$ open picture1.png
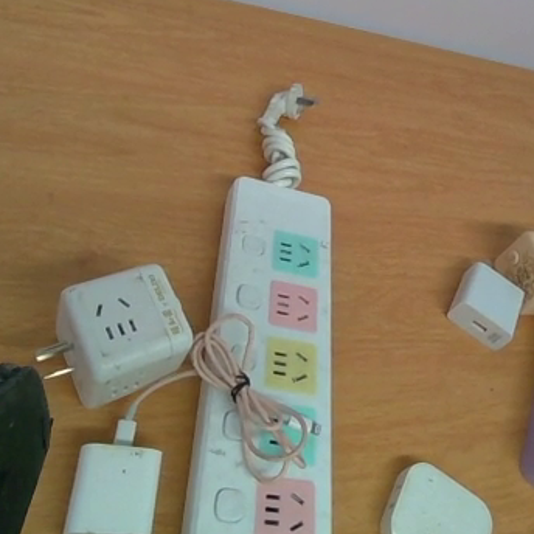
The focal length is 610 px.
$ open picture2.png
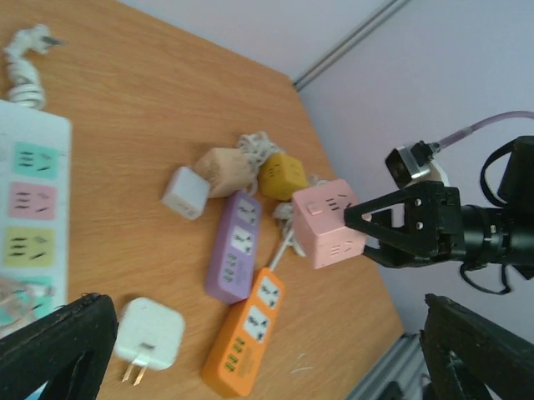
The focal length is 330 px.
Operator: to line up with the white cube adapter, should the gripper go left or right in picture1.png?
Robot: left
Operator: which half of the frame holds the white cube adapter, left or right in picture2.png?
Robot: left
